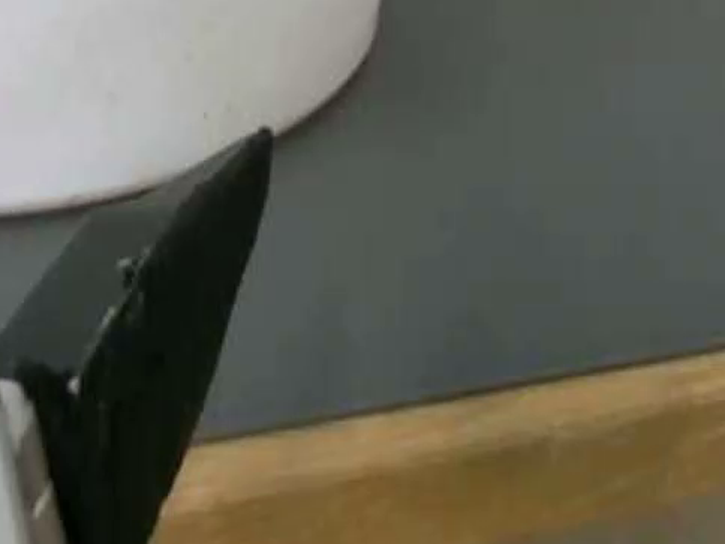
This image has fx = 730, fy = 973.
**Question:** Tell me the distance from the camera to the spot at (381, 75). Don't use digits.
**Answer:** nine inches

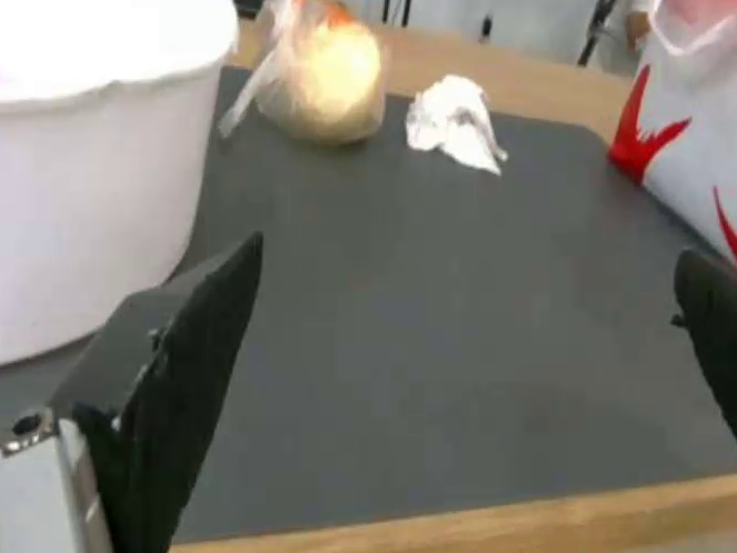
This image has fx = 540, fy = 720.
**Question:** Tell me the distance from the camera to the spot at (206, 368). Don't use digits.
**Answer:** four inches

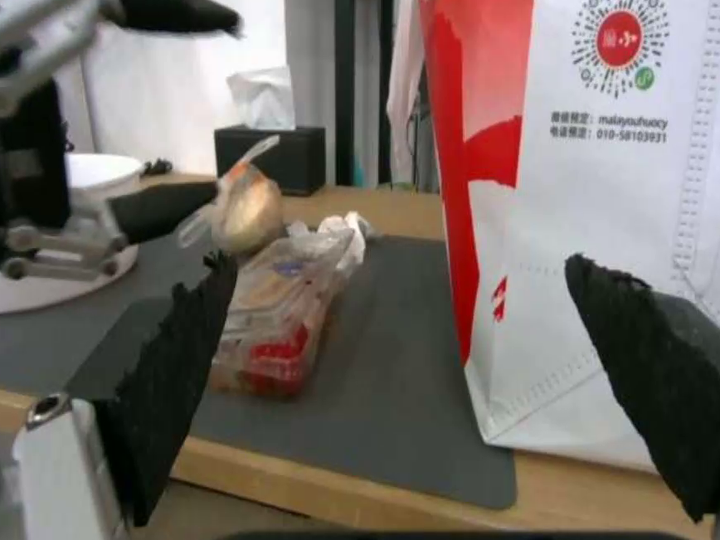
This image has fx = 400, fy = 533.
**Question:** Tell me the distance from the camera to the spot at (714, 185). Don't use digits.
**Answer:** eight inches

